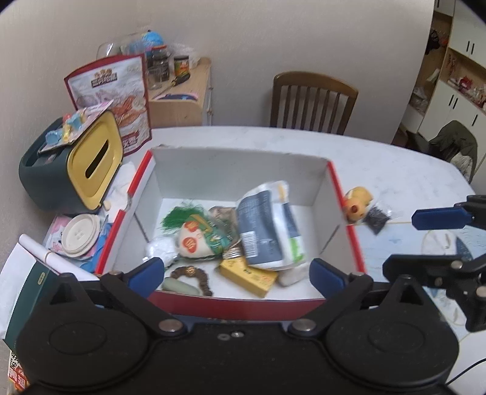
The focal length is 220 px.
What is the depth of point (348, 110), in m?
0.90
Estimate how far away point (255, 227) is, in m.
0.27
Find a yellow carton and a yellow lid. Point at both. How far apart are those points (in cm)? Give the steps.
Yellow carton: pixel (249, 275), depth: about 26.3 cm
Yellow lid: pixel (83, 176), depth: about 27.3 cm
Difference across the image: about 28.2 cm
Depth difference = 27.3 - 26.3 = 1.0 cm
Distance = sqrt(difference across the image^2 + depth difference^2) = sqrt(28.2^2 + 1.0^2) = 28.2 cm
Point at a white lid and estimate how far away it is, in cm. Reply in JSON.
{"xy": [80, 234], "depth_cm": 27.9}
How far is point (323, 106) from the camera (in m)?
0.96
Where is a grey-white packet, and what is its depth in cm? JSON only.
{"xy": [267, 225], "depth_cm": 26.3}
